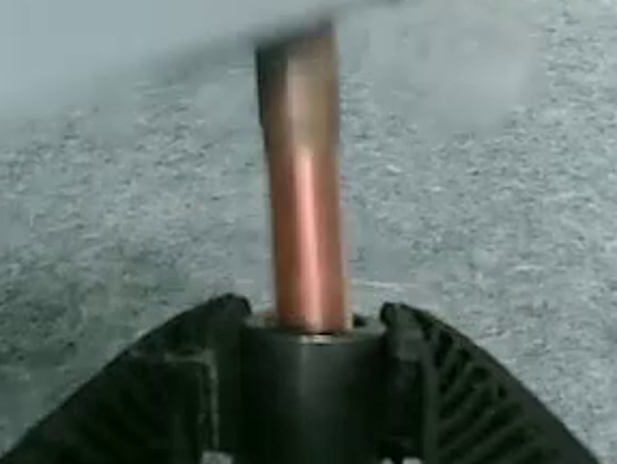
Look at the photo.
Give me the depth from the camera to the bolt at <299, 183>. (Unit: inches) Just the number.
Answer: 4.8
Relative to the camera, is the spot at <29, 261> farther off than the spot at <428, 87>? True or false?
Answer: false
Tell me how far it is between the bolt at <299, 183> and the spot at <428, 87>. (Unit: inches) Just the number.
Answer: 11.9
